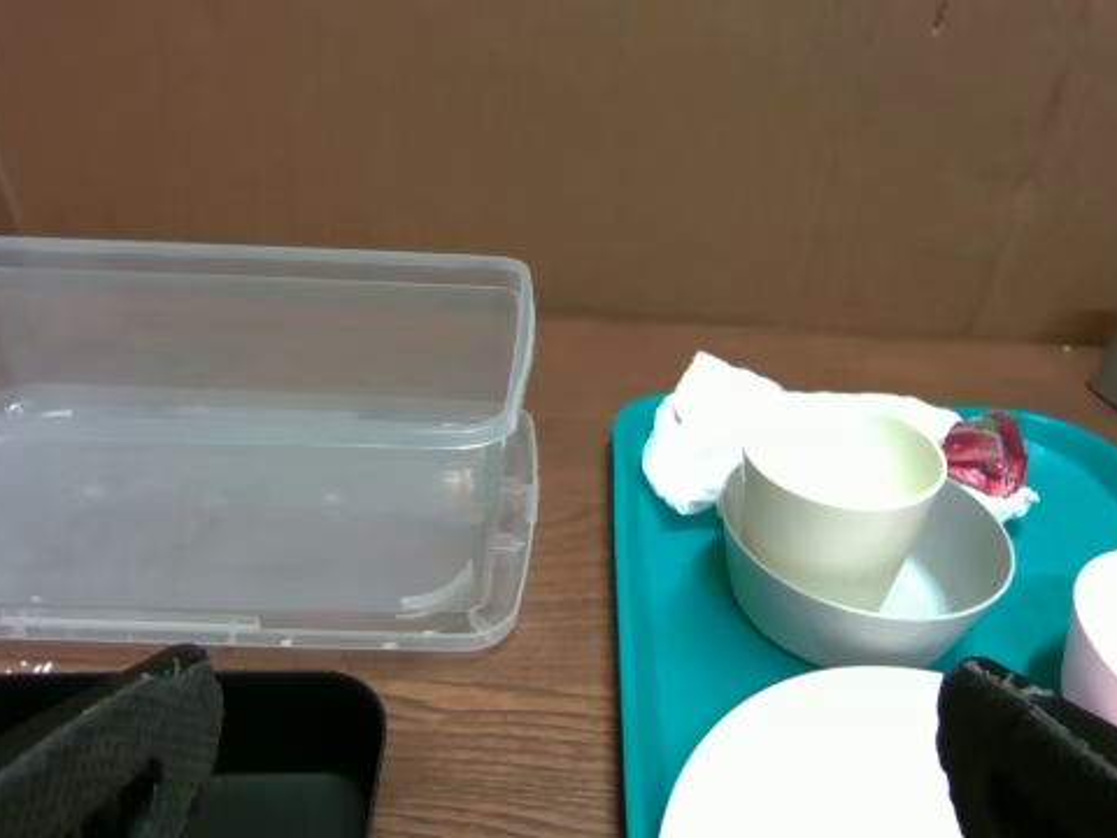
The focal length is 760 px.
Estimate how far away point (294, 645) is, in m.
0.308
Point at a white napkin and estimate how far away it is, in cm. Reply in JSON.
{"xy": [713, 406], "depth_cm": 44.2}
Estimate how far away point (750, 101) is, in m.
0.532
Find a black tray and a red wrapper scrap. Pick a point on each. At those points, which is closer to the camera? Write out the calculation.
Black tray: at (294, 778), depth ~ 25.0 cm
Red wrapper scrap: at (983, 445), depth ~ 40.3 cm
Compare the depths: 25.0 < 40.3
Closer to the camera: black tray
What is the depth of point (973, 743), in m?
0.088
